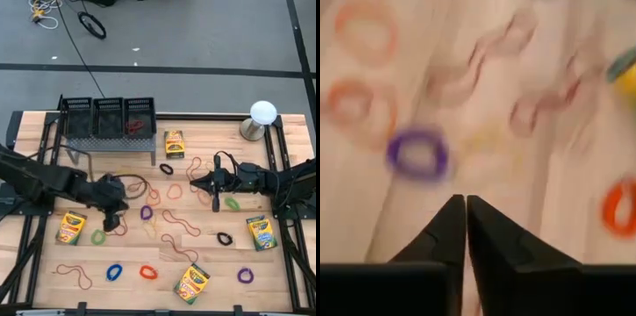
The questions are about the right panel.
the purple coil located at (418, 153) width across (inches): 2
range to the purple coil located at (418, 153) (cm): 25
